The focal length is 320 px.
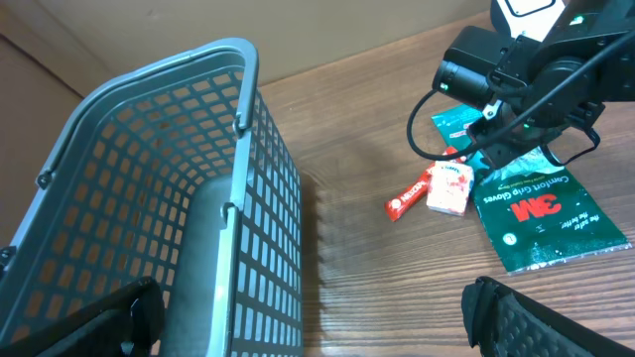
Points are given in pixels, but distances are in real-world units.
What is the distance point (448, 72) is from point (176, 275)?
1.783 feet

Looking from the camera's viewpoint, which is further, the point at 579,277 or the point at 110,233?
the point at 110,233

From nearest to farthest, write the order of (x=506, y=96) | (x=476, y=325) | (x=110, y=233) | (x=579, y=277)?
(x=476, y=325) < (x=506, y=96) < (x=579, y=277) < (x=110, y=233)

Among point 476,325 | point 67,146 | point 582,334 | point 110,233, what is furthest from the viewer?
point 110,233

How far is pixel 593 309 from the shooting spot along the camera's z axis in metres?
0.377

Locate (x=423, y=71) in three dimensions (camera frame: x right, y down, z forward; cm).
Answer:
(21.3, -21.9, 65.0)

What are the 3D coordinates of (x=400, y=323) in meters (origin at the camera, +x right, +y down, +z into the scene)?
(0.112, 0.197, 0.439)

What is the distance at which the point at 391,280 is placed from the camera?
47.1 centimetres

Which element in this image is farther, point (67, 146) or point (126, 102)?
point (126, 102)

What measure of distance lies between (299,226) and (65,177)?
32.7cm

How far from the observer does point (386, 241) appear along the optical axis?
1.646ft

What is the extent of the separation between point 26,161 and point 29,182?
38 mm

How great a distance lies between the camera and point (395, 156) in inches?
22.58

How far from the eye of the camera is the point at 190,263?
22.98 inches

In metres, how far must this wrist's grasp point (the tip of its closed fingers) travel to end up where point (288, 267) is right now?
0.340

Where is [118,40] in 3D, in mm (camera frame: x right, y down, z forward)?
(-430, -301, 686)

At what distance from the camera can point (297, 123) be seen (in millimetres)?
698

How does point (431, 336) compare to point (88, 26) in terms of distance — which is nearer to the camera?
point (431, 336)

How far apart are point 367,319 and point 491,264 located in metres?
0.187

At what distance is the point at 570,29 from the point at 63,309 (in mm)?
579

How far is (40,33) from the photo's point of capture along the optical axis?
610 millimetres

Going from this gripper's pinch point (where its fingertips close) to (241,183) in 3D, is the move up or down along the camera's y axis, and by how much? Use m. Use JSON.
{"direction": "up", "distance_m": 0.030}

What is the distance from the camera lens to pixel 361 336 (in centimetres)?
44.6

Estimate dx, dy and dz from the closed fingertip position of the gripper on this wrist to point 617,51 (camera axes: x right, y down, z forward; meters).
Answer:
(0.197, -0.118, 0.113)

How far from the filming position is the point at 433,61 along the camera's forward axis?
0.655m

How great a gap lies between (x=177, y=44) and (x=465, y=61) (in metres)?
0.629

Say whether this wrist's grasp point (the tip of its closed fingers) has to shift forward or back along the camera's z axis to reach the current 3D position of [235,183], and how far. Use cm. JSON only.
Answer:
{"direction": "forward", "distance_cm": 20.7}
